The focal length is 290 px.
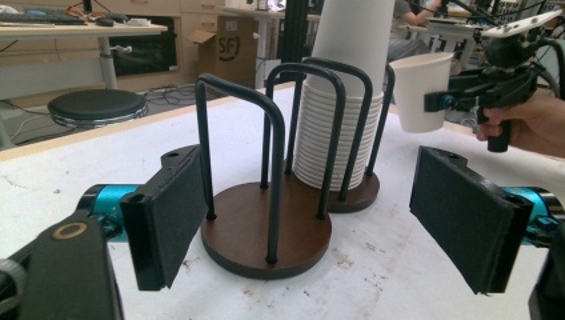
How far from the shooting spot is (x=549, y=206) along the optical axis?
0.068 metres

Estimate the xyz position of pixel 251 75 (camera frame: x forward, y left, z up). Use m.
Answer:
(2.765, 0.301, 0.810)

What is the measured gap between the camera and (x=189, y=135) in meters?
0.396

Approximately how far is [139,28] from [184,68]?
147.0 cm

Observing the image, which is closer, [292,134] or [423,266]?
[423,266]

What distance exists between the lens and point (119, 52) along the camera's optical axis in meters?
2.340

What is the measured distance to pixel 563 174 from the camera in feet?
1.322

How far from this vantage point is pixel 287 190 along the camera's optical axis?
0.916ft

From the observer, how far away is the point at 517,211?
0.193 feet

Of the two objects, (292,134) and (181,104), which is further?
(181,104)

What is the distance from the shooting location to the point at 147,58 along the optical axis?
252.5 centimetres

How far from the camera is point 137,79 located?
2.513 m

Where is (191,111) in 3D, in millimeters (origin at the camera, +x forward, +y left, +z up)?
(476, 151, 80)

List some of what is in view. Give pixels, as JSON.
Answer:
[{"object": "holder", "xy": [267, 234]}]

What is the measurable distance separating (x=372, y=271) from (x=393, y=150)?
239 mm

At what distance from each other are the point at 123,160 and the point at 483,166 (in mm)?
463

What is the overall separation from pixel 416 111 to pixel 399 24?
3323 mm

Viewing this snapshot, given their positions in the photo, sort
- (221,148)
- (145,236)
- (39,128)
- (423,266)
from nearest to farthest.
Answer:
1. (145,236)
2. (423,266)
3. (221,148)
4. (39,128)
